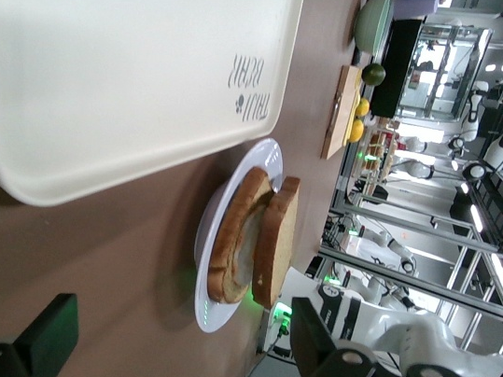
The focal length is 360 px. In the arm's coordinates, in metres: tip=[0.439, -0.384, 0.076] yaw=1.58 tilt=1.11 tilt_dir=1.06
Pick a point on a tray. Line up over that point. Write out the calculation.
Tray: at (131, 64)
Where the gripper would land: (55, 253)
Offset right in the image ≈ 0.076 m
Offset up in the image ≈ 0.086 m
Image right, in the arm's axes = (cos(yaw), sin(yaw)) = (cos(1.58), sin(1.58)) = (-0.009, 1.000)
Image up, in the arm's axes = (-sin(yaw), cos(yaw)) = (-1.000, -0.009)
Move = offset right * image right + offset up * image up = 0.076 * (-0.009, 1.000) + 0.086 * (-1.000, -0.009) = (-0.087, 0.075) m
Target = tip + move = (0.439, -0.384) + (-0.087, 0.075) = (0.352, -0.309) m
Length of the move = sqrt((-0.087)^2 + 0.075^2) = 0.115 m
Lined up to begin with (within 0.02 m)? 0.115 >= 0.02, so no
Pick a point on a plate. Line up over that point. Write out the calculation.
Plate: at (265, 156)
Where the gripper would land: (55, 253)
Offset right in the image ≈ 0.245 m
Offset up in the image ≈ -0.046 m, ignoring height (the point only appears above the landing spot because of the viewpoint)
Image right, in the arm's axes = (cos(yaw), sin(yaw)) = (cos(1.58), sin(1.58)) = (-0.009, 1.000)
Image up, in the arm's axes = (-sin(yaw), cos(yaw)) = (-1.000, -0.009)
Move = offset right * image right + offset up * image up = 0.245 * (-0.009, 1.000) + (-0.046) * (-1.000, -0.009) = (0.044, 0.245) m
Target = tip + move = (0.439, -0.384) + (0.044, 0.245) = (0.483, -0.139) m
Length of the move = sqrt(0.044^2 + 0.245^2) = 0.249 m
Lined up to begin with (within 0.02 m)? 0.249 >= 0.02, so no
